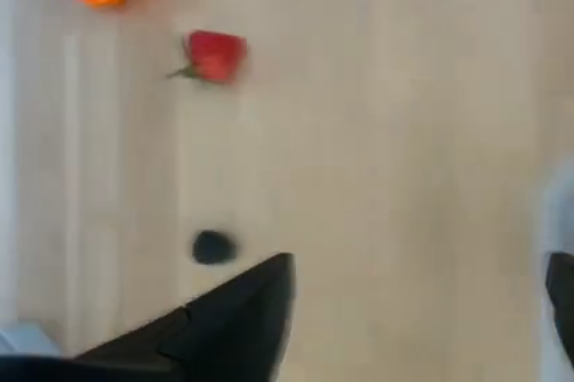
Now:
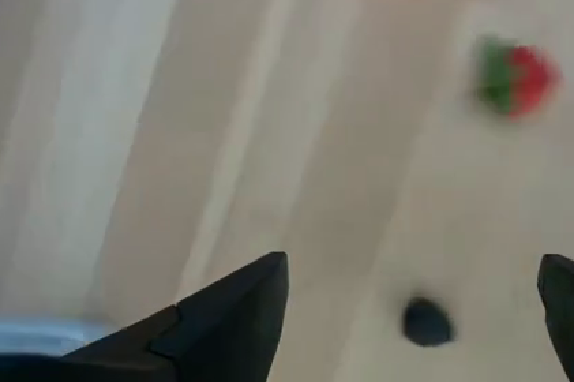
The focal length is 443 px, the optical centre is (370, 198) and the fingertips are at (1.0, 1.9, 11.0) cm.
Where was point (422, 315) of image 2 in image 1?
[206, 242]
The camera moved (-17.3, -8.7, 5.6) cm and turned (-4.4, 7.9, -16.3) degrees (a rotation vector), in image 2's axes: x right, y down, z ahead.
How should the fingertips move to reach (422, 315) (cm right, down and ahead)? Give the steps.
Match in image 1: (206, 242)
Lens distortion: small
Without the rotation = (206, 242) rotated by (4.4, -7.9, 16.3) degrees = (132, 150)
Shift in x = 132 - 422 = -290 px
Pixels from centre = 132 - 370 = -238 px
Depth = (focal length · move right - pixels from centre · move ahead) / shift = (443 · (-17.3) - (-238) · 5.6) / (-290) = (-7663.9 - (-1332.8)) / (-290) = -6331.1 / (-290) = 21.8 cm
Right of the camera = (x - centre x) · depth / focal length = (422 - 370) · 21.8 / 443 = 2.6 cm
Down from the camera = (y - centre y) · depth / focal length = (315 - 198) · 21.8 / 443 = 5.8 cm
Offset = (right, down, depth) - fingertips = (2.6, 5.8, 21.8) - (1.0, 1.9, 11.0) = (1.6, 3.9, 10.8) cm
Between the fingers? no
